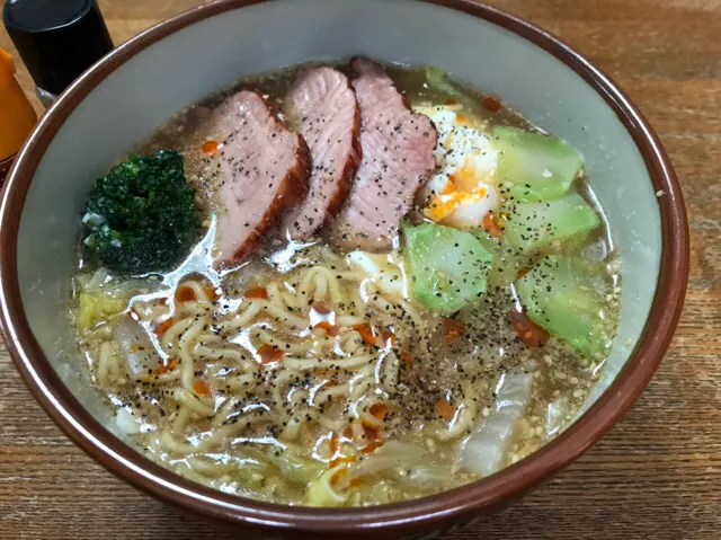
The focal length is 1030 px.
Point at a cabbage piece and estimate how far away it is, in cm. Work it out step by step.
Position in the image: (497, 426)
Edge pixels: (473, 471), (526, 373)
Size in the image = sqrt((526 - 473)**2 + (471 - 373)**2) = 111 px
Real size ~ 3.1 cm
Depth = focal length * real size / size in the image = 1030 * 3.1 / 111 = 28.8 cm
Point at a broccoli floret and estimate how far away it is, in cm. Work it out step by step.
Position in the image: (141, 215)
Edge pixels: (108, 268), (179, 155)
Size in the image = sqrt((179 - 108)**2 + (268 - 155)**2) = 133 px
Real size ~ 4.0 cm
Depth = focal length * real size / size in the image = 1030 * 4.0 / 133 = 31.0 cm
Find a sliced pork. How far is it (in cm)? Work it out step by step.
Position in the image: (383, 162)
Edge pixels: (374, 248), (392, 81)
Size in the image = sqrt((392 - 374)**2 + (248 - 81)**2) = 168 px
Real size ~ 5.4 cm
Depth = focal length * real size / size in the image = 1030 * 5.4 / 168 = 33.1 cm
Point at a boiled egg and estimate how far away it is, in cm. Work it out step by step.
Position in the image: (460, 170)
Edge pixels: (456, 106), (463, 228)
Size in the image = sqrt((463 - 456)**2 + (228 - 106)**2) = 122 px
Real size ~ 3.9 cm
Depth = focal length * real size / size in the image = 1030 * 3.9 / 122 = 32.9 cm
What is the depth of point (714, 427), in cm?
30.3
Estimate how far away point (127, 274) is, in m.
0.308
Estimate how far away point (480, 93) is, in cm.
35.4
